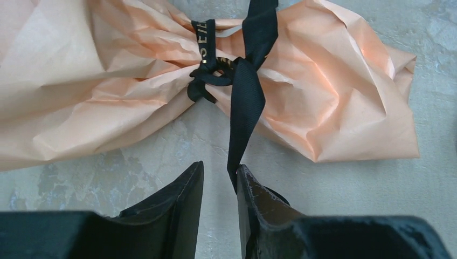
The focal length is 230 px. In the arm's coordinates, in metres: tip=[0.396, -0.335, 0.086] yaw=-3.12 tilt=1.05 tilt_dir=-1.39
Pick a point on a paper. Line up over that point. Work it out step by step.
Paper: at (100, 58)
Where the gripper would land: (242, 171)
Gap right in the picture ≈ -0.060 m
Gap up in the picture ≈ 0.061 m
Picture right, in the arm's axes = (cos(yaw), sin(yaw)) = (cos(-3.12), sin(-3.12)) = (-1.000, -0.022)
Picture up, in the arm's axes = (-sin(yaw), cos(yaw)) = (0.022, -1.000)
Move = gap right × picture right + gap up × picture up = -0.060 × (-1.000, -0.022) + 0.061 × (0.022, -1.000) = (0.061, -0.060) m
Target = tip + move = (0.396, -0.335) + (0.061, -0.060) = (0.457, -0.395) m
Distance to move = √(0.061² + (-0.060)²) = 0.086 m
Lined up before moving (within 0.02 m)? 0.086 ≥ 0.02, so no
